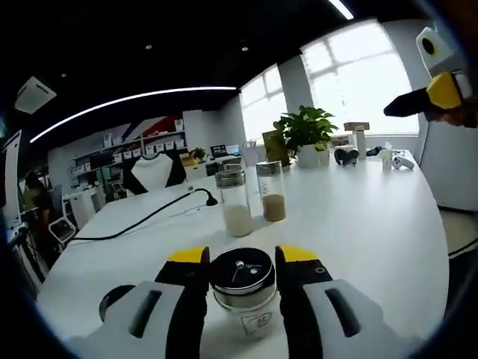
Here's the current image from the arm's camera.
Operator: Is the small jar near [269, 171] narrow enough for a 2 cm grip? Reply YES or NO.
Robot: NO
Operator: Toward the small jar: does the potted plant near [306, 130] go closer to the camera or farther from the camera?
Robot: closer
